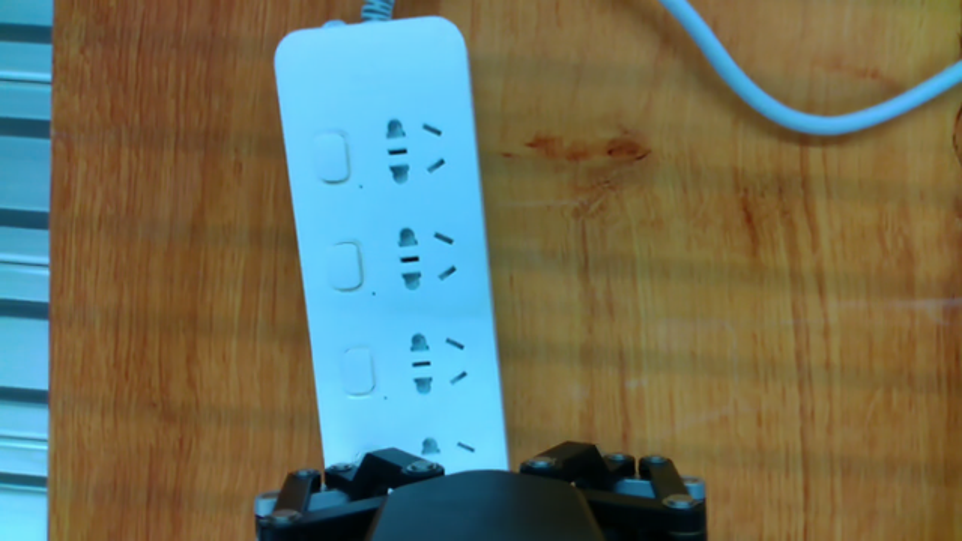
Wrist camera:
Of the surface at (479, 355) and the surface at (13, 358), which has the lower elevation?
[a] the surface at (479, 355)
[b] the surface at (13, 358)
b

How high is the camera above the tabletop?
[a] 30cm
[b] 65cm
a

